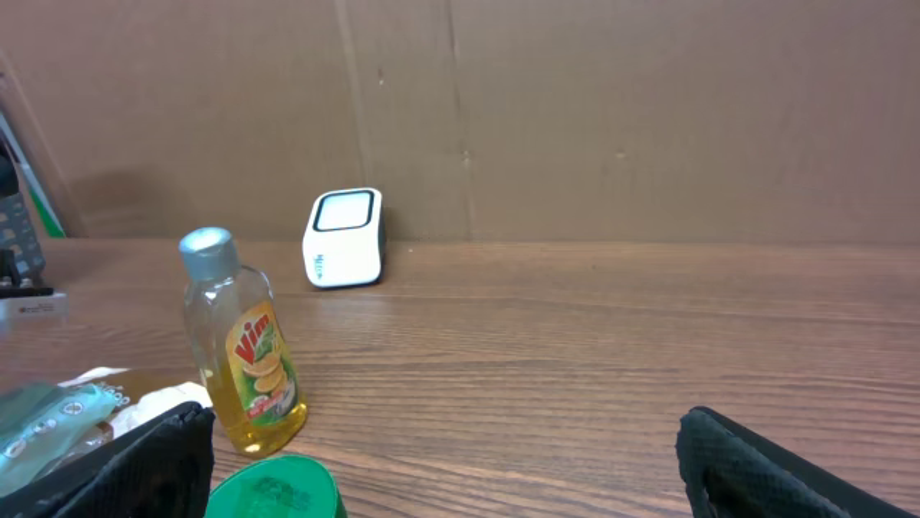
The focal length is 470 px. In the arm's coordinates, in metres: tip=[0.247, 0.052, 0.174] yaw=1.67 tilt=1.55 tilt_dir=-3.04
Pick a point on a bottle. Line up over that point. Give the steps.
Bottle: at (240, 353)
Where the gripper would land: below the image
Offset right in the image ~ -0.152 m
Offset up in the image ~ 0.175 m
Image right, in the arm's axes = (cos(yaw), sin(yaw)) = (cos(1.67), sin(1.67)) = (-0.099, 0.995)
Image up, in the arm's axes = (-sin(yaw), cos(yaw)) = (-0.995, -0.099)
Move = offset right * image right + offset up * image up = -0.152 * (-0.099, 0.995) + 0.175 * (-0.995, -0.099) = (-0.159, -0.169) m
Target = tip + move = (0.247, 0.052) + (-0.159, -0.169) = (0.088, -0.117) m
Distance to move = sqrt((-0.159)**2 + (-0.169)**2) = 0.232 m
Lined up already (within 0.02 m)? 0.232 >= 0.02, so no
